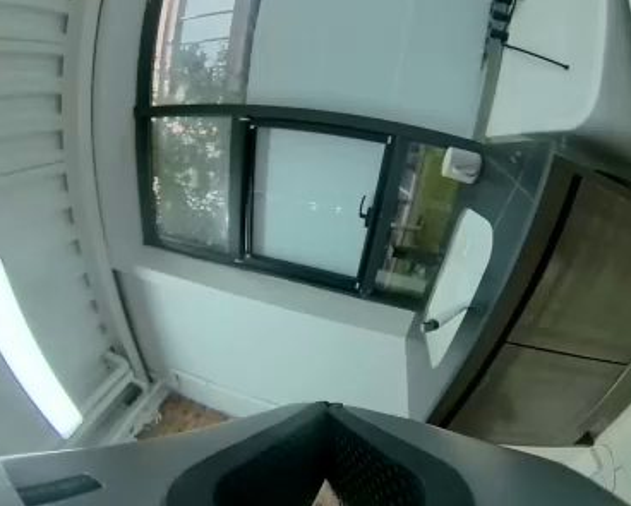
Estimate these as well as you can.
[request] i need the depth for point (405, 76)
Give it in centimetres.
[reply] Approximately 153.2 cm.
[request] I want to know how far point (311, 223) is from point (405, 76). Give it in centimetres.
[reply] 127.6 cm
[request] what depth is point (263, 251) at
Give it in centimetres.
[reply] 225.1 cm from the camera.
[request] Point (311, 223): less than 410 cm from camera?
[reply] Yes
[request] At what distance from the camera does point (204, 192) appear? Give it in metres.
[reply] Its depth is about 2.218 m.
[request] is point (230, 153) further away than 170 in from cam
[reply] No
